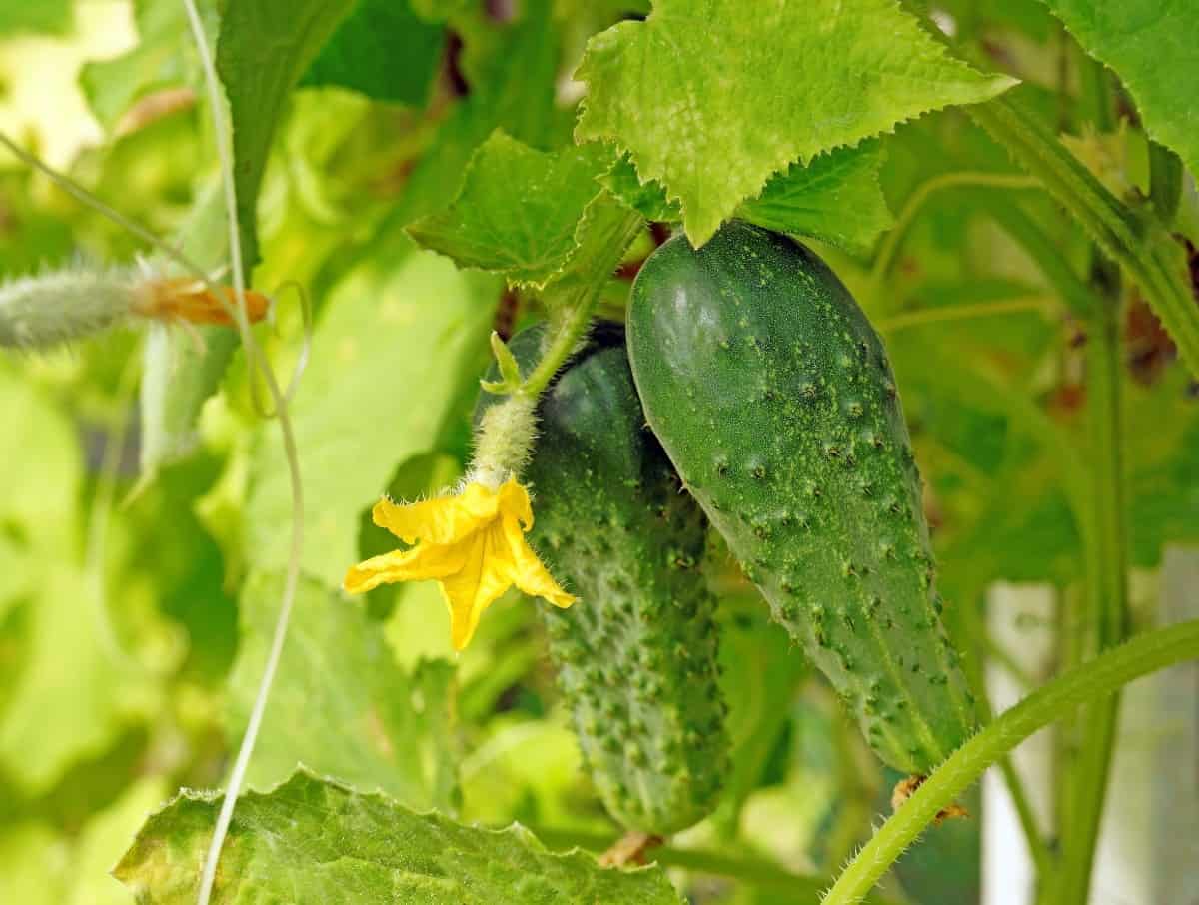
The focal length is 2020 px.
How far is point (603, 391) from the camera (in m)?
0.382
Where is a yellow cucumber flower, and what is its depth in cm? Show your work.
Position in the image: (463, 552)
Endpoints: (353, 567), (540, 559)
Apparent size = sqrt((540 - 353)**2 + (567 - 559)**2) = 187 px
Physical size ~ 3.2 cm
Depth = focal length * physical size / apparent size = 2020 * 3.2 / 187 = 34.6 cm
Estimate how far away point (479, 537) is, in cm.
35.2
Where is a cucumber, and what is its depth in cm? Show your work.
Position in the image: (805, 471)
Endpoints: (681, 236), (940, 759)
Apparent size = sqrt((940 - 681)**2 + (759 - 236)**2) = 584 px
Physical size ~ 10.3 cm
Depth = focal length * physical size / apparent size = 2020 * 10.3 / 584 = 35.6 cm
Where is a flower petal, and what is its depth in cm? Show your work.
Position in the image: (438, 515)
Endpoints: (377, 523), (498, 507)
Apparent size = sqrt((498 - 377)**2 + (523 - 507)**2) = 122 px
Physical size ~ 2.1 cm
Depth = focal length * physical size / apparent size = 2020 * 2.1 / 122 = 34.8 cm
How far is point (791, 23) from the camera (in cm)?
33.9
